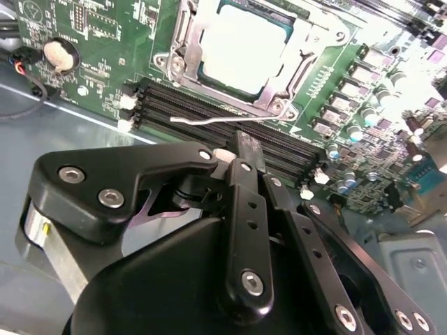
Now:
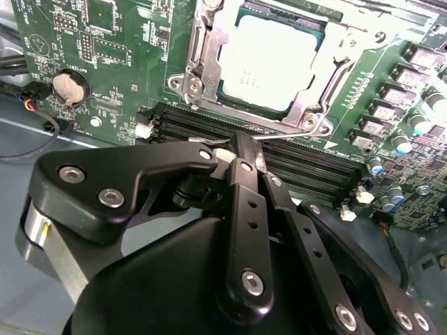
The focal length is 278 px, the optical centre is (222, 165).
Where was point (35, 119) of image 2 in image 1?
[23, 83]
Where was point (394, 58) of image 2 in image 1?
[351, 56]
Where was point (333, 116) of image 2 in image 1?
[298, 103]
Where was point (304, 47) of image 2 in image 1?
[275, 38]
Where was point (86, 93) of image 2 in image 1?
[75, 62]
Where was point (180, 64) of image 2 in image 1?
[166, 43]
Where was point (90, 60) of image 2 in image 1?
[81, 31]
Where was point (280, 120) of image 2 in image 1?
[252, 103]
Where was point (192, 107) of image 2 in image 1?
[174, 84]
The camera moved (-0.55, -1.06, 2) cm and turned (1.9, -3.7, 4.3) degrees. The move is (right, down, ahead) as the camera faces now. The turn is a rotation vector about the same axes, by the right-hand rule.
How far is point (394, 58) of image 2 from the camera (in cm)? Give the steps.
Same point in image 1: (351, 56)
Lens distortion: small
With the camera's turn undone = (351, 56) rotated by (-1.9, 3.7, -4.3) degrees = (363, 53)
Parallax in x = 363 - 394 = -31 px
Pixels from centre = 363 - 222 = 141 px
Depth = (focal length · move right - pixels from centre · move ahead) / parallax = (278 · (-0.55) - 141 · 2) / (-31) = (-152.9 - 282) / (-31) = -434.9 / (-31) = 14.0 cm
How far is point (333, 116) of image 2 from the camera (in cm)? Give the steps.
Same point in image 1: (298, 103)
Lens distortion: small
With the camera's turn undone = (298, 103) rotated by (-1.9, 3.7, -4.3) degrees = (312, 105)
Parallax in x = 312 - 333 = -21 px
Pixels from centre = 312 - 222 = 90 px
Depth = (focal length · move right - pixels from centre · move ahead) / parallax = (278 · (-0.55) - 90 · 2) / (-21) = (-152.9 - 180) / (-21) = -332.9 / (-21) = 15.9 cm
